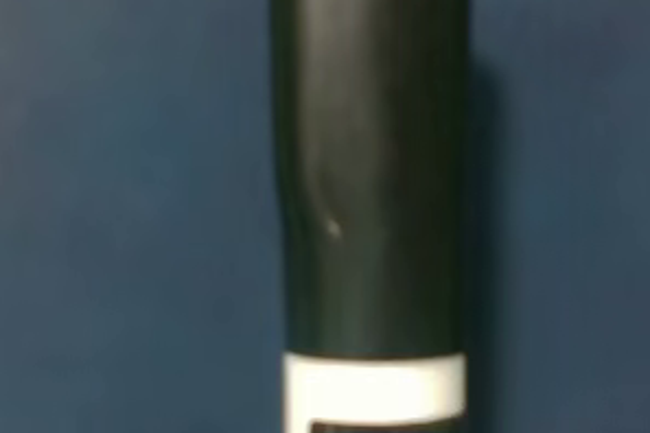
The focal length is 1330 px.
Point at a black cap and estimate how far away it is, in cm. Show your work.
Position in the image: (368, 27)
Endpoints: (276, 155), (462, 155)
Span in the image = 462 - 276 = 186 px
Actual span ≈ 1.5 cm
Distance from the camera = focal length * actual span / span in the image = 1330 * 1.5 / 186 = 10.7 cm
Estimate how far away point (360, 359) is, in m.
0.11
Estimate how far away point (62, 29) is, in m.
0.13
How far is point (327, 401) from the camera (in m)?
0.11
